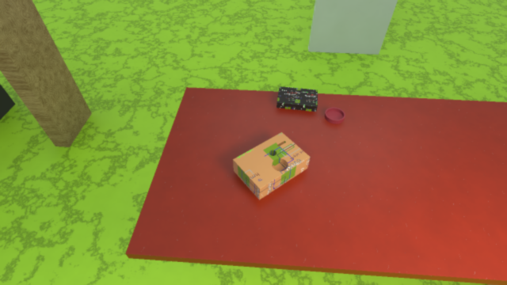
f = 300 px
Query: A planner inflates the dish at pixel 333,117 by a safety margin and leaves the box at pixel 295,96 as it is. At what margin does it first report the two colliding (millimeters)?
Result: 28
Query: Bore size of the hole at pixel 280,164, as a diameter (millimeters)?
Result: 42
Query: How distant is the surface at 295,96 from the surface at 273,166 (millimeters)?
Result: 312
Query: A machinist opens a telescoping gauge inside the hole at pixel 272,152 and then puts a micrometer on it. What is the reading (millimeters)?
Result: 20
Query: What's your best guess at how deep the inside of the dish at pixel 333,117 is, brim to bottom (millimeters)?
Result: 11
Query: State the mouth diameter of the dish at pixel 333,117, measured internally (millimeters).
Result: 55
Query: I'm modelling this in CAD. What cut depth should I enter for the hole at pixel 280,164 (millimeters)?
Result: 18
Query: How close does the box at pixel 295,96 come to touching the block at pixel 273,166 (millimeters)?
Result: 159
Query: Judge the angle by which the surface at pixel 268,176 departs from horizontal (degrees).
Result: 1
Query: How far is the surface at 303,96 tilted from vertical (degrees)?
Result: 90
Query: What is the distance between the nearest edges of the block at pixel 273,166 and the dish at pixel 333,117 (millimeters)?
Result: 182
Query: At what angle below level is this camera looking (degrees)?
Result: 47
